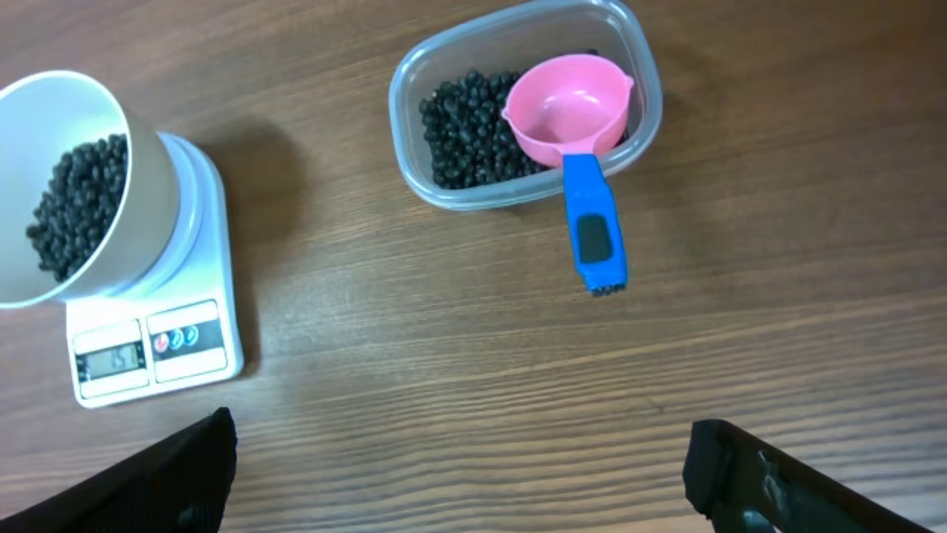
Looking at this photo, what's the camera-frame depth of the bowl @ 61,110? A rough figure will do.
36 cm.
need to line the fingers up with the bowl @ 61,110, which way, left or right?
Left.
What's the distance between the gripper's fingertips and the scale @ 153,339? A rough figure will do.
38 cm.
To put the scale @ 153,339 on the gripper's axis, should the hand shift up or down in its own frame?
Down.
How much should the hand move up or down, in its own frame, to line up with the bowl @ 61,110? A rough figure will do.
Up: 3 cm.
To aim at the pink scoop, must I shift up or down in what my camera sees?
Up.
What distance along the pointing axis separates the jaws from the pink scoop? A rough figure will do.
26 cm.
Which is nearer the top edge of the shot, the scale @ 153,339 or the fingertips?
The scale @ 153,339.
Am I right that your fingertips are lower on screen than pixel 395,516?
No.
